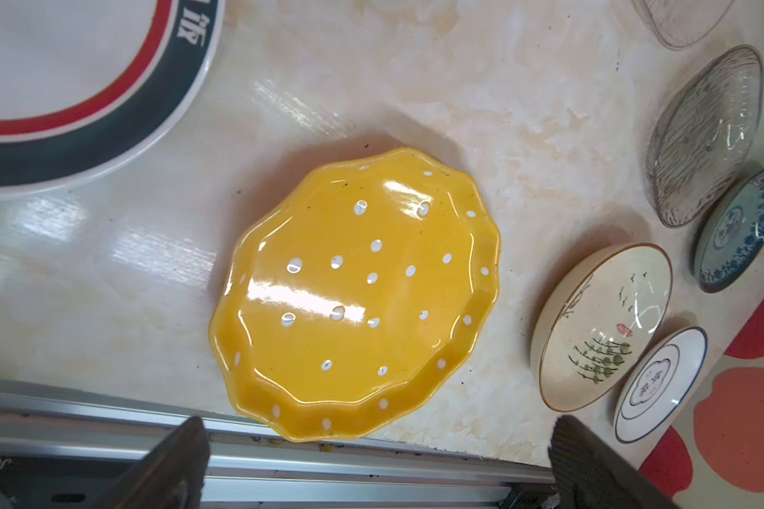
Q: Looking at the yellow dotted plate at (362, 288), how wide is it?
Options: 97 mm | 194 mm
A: 194 mm
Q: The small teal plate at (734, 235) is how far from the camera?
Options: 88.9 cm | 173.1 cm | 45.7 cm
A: 45.7 cm
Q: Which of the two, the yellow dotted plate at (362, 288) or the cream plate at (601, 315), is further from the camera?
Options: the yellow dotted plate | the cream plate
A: the cream plate
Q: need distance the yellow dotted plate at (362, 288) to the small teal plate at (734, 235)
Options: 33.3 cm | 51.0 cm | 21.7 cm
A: 51.0 cm
